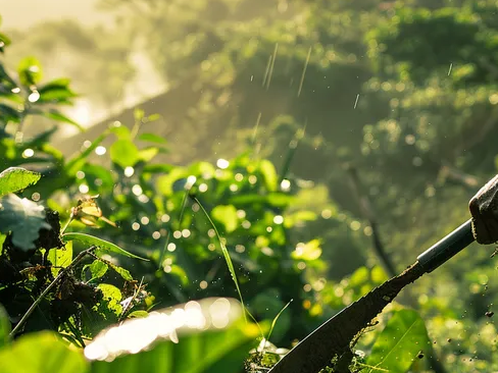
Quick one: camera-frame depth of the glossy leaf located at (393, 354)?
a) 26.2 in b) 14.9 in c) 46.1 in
c

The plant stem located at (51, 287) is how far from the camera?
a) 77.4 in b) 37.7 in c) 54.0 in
b

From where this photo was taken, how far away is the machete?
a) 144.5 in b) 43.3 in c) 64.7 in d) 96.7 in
b

